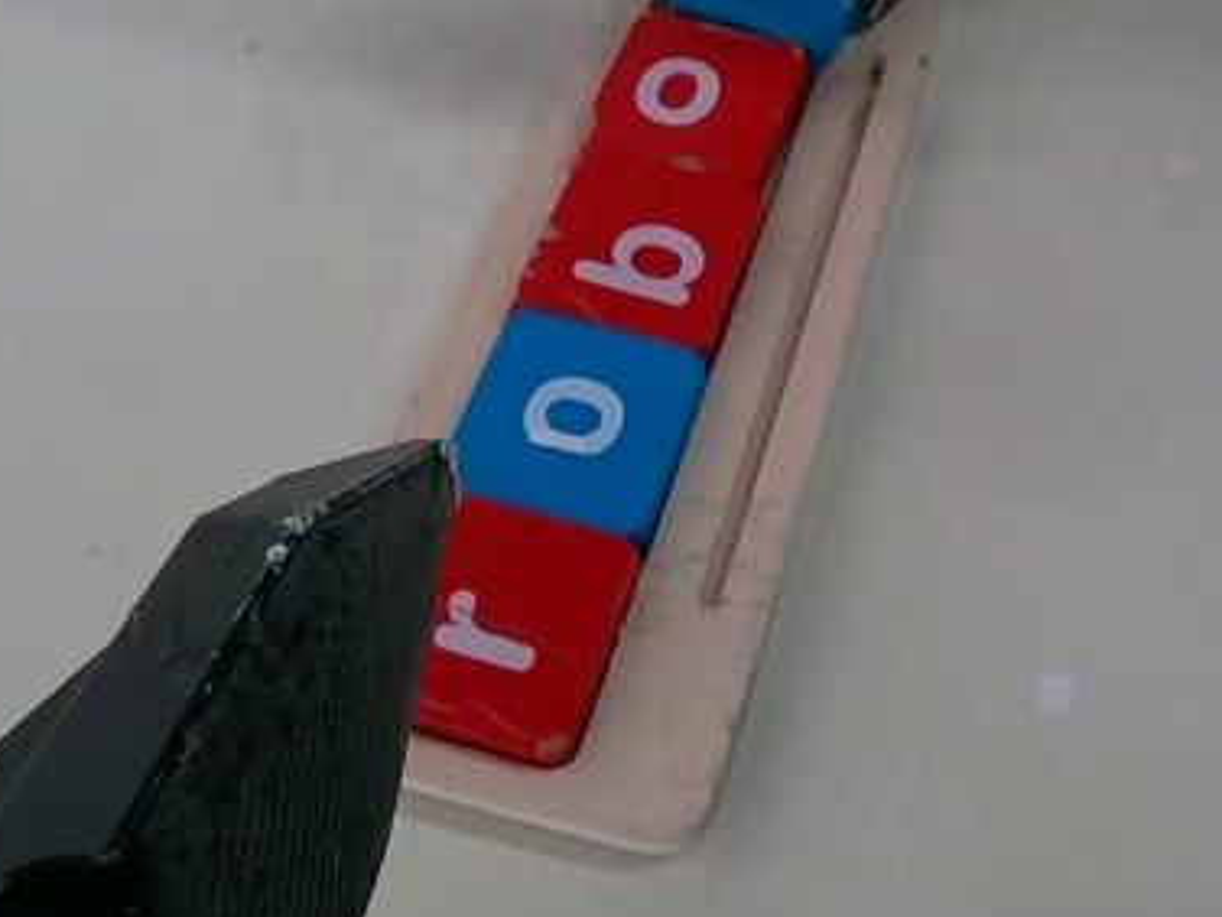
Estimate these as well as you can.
1. the red tile at x=641, y=255, width
3.1 centimetres
2. Set the gripper width for the blue tile at x=576, y=421: how wide is it?
3.1 centimetres
3. Find which of the red tile at x=641, y=255 and the pale wooden tray lies farther from the camera.
the red tile
4. Can you measure the pale wooden tray at x=641, y=785 to the red tile at x=641, y=255?
7.9 centimetres
